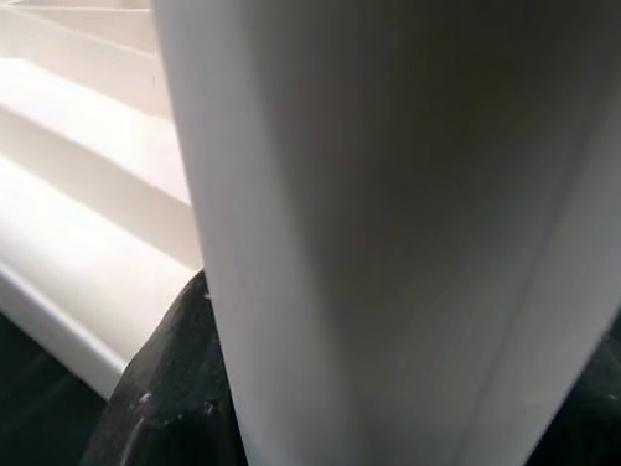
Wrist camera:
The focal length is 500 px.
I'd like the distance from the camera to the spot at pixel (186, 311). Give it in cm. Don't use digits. Seven centimetres
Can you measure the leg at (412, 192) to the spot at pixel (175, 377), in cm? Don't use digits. Four centimetres
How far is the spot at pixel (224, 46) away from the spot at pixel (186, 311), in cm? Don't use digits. Four centimetres
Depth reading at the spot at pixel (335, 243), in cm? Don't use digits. Five centimetres
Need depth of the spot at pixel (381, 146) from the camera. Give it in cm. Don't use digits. Five centimetres
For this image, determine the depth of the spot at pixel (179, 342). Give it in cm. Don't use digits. Six centimetres
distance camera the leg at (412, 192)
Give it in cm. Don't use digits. Five centimetres
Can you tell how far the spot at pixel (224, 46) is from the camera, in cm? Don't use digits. Five centimetres
